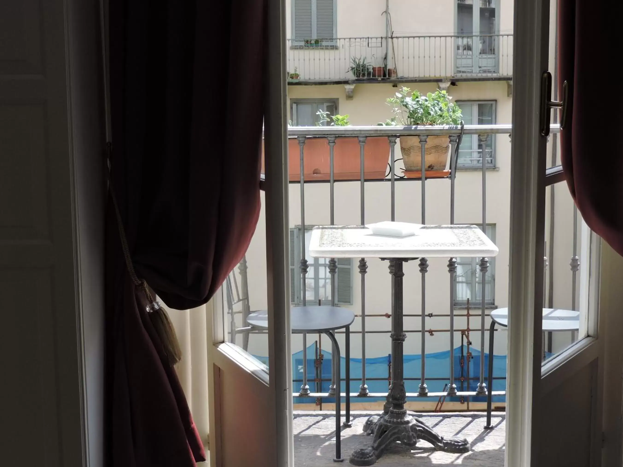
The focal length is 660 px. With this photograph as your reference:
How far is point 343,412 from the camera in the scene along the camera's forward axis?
12.3ft

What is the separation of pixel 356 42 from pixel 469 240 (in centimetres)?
759

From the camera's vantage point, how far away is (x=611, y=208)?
192 centimetres

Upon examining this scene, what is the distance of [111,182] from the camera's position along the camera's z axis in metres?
1.92

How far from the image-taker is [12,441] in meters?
1.79

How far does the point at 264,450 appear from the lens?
2066mm

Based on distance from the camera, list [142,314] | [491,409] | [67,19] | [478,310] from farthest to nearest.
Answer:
[478,310]
[491,409]
[142,314]
[67,19]

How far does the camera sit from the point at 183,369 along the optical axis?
86.5 inches

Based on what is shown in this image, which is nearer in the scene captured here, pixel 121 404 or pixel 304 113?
pixel 121 404

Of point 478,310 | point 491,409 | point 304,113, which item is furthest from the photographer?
point 304,113

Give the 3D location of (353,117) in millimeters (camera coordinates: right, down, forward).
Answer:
(626, -1750, 9927)

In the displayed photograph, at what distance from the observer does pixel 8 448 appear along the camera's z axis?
70.6 inches

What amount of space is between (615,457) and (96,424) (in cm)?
172

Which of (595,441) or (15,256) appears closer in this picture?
(15,256)

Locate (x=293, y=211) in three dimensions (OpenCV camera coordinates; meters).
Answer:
(-0.22, -0.27, 8.22)

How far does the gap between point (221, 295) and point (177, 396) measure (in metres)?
0.38

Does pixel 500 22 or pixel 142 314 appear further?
pixel 500 22

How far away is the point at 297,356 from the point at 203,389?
4.06 metres

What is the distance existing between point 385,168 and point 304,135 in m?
1.58

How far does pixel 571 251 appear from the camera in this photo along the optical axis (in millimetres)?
2180

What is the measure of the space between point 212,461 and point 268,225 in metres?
0.88

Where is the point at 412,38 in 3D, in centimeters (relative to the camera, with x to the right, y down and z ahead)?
(149, -287, 968)

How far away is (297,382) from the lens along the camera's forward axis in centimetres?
487
